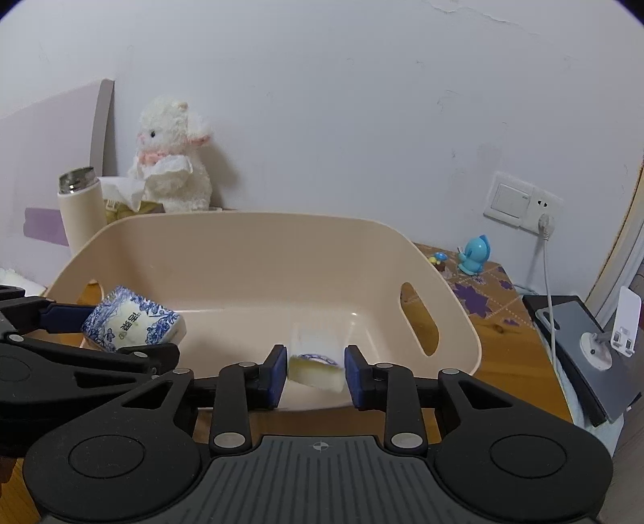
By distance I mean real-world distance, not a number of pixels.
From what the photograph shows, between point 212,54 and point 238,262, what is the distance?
0.414m

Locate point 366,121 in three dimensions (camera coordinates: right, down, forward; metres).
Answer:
(0.077, -0.270, 0.445)

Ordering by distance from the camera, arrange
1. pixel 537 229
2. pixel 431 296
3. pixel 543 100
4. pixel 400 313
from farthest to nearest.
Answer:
1. pixel 537 229
2. pixel 543 100
3. pixel 400 313
4. pixel 431 296

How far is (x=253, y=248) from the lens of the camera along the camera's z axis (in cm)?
29.8

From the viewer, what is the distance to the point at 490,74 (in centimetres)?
35.1

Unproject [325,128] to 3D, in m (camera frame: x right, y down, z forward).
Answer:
(0.009, -0.262, 0.462)

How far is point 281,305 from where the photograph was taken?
0.340m

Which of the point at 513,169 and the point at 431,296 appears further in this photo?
the point at 513,169

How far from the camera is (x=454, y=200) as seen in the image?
49.5cm

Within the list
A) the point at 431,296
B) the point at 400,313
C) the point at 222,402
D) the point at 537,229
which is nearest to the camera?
the point at 222,402

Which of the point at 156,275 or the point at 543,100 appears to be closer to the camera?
the point at 156,275

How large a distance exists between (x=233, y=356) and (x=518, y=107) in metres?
0.577

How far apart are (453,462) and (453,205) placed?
0.532 meters

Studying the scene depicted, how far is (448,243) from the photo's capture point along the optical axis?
1.786 ft

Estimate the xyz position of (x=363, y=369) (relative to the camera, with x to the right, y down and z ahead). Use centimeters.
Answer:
(1.5, 3.0, 10.3)

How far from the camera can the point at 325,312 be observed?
0.345 meters

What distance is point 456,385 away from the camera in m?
0.081

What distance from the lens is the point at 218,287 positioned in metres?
0.316

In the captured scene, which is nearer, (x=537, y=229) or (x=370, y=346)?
(x=370, y=346)

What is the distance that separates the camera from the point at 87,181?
0.897 ft

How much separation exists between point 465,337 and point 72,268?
0.991ft

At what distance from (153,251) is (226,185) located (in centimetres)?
31.4

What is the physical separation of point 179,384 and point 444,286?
19.7 centimetres
